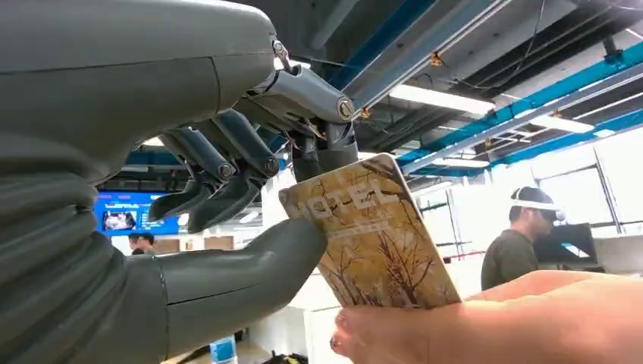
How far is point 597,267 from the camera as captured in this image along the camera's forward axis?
1701 millimetres

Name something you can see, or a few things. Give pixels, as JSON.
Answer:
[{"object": "yellow-brown patterned card", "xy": [374, 236]}]

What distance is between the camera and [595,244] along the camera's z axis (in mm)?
1750
